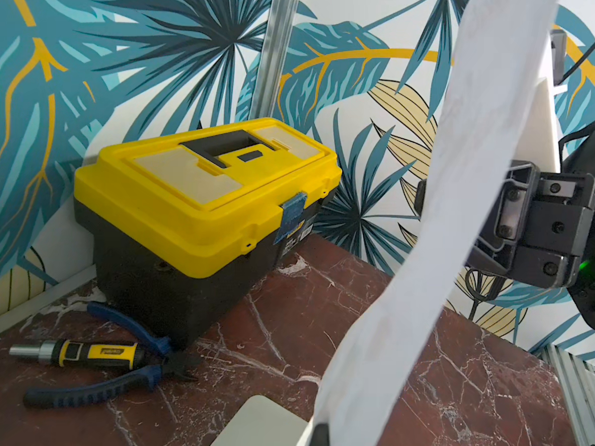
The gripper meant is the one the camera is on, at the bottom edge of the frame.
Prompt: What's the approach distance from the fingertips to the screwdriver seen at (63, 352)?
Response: 7.6 in.

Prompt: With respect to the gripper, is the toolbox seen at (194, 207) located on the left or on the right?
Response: Left.

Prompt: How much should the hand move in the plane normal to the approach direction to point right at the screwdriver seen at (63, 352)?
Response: Left by 10.5 in, down by 6.1 in.

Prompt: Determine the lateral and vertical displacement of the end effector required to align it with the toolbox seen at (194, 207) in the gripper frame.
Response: Left by 5.2 in, down by 1.3 in.

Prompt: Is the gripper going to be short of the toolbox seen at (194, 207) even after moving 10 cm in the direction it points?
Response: Yes.

